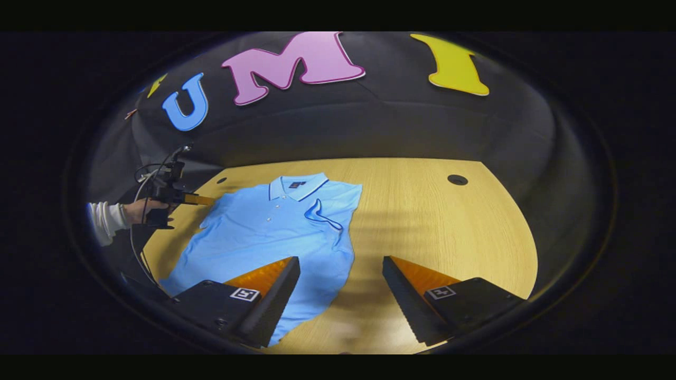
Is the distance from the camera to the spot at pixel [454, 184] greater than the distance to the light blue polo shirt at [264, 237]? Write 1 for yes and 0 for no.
1
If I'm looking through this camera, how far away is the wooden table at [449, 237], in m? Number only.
0.237
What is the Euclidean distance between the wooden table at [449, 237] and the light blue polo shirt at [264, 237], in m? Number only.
0.371
